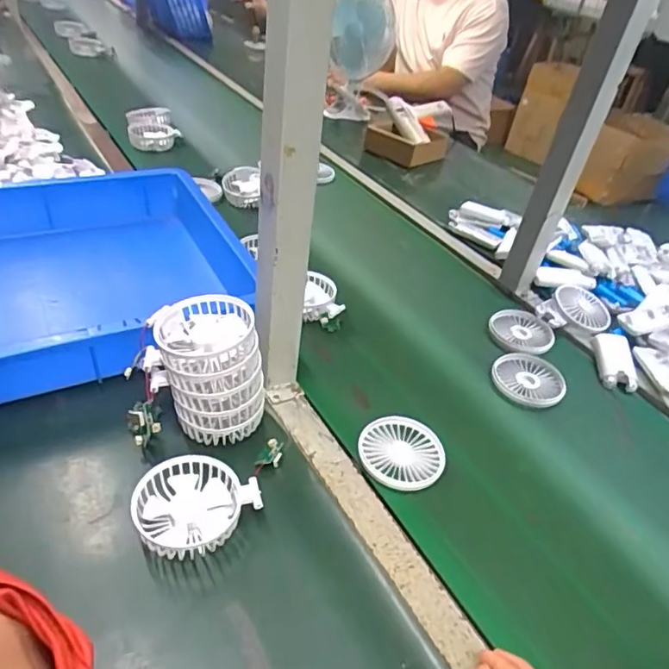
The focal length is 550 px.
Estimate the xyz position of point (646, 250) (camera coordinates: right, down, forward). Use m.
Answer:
(0.525, -0.142, 0.920)

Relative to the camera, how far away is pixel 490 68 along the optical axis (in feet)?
5.504

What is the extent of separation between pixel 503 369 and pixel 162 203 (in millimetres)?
553

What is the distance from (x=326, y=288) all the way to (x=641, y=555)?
1.553 feet

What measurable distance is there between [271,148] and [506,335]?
439 millimetres

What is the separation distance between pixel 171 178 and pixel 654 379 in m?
0.726

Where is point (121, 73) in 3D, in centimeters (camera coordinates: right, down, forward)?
(-62.4, -76.3, 159.7)

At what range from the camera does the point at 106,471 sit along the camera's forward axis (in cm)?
51.7

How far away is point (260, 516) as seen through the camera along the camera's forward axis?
1.634 ft

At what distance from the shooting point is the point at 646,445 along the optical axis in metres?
0.619

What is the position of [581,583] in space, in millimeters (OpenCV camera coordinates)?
(224, 226, 495)

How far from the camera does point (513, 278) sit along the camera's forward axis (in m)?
0.839

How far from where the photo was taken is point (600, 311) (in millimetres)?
770

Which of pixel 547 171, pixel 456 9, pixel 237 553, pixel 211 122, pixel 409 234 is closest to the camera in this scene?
pixel 237 553

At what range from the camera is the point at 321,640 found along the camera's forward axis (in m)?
0.414

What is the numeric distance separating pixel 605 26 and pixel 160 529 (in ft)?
2.334

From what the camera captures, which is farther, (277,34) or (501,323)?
(501,323)

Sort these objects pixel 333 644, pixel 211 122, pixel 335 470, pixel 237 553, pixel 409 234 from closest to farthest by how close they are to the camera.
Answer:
1. pixel 333 644
2. pixel 237 553
3. pixel 335 470
4. pixel 409 234
5. pixel 211 122

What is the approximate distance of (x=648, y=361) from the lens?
716 millimetres

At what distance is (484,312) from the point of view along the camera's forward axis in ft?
2.581

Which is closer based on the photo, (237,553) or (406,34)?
(237,553)

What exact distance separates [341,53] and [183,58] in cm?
52.0

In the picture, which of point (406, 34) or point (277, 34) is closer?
point (277, 34)
